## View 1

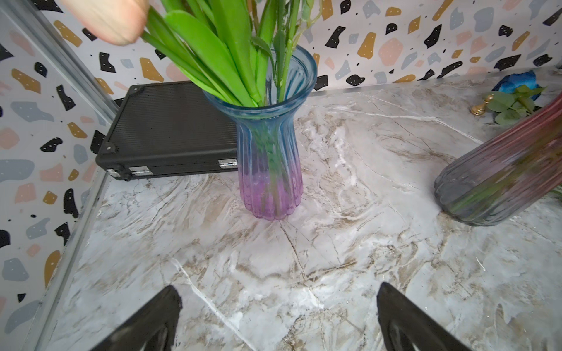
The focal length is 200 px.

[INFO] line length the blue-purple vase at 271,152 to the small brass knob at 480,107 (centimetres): 52
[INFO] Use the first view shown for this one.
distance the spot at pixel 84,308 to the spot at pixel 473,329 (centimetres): 53
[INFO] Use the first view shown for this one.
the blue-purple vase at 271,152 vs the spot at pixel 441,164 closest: blue-purple vase at 271,152
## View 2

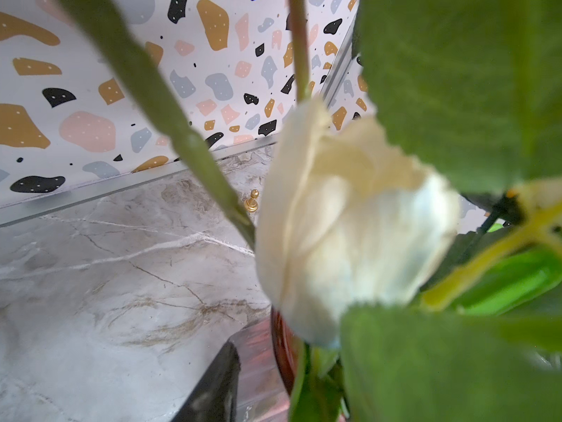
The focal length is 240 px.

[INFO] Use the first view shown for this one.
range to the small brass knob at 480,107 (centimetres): 43
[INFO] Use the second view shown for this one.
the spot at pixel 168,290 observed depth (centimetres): 29
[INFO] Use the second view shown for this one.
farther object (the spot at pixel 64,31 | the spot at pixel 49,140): spot at pixel 49,140
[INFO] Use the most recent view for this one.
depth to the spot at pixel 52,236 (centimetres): 28
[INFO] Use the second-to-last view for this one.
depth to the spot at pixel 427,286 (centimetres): 28
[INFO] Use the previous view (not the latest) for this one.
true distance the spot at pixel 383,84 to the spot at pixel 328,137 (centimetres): 25
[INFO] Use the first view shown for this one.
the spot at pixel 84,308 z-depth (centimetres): 28
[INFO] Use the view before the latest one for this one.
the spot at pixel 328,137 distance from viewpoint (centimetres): 42
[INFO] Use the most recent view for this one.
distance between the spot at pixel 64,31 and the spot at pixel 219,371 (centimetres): 32
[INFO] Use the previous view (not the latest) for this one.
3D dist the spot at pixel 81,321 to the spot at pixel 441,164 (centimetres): 64
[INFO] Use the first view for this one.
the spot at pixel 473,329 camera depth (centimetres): 25
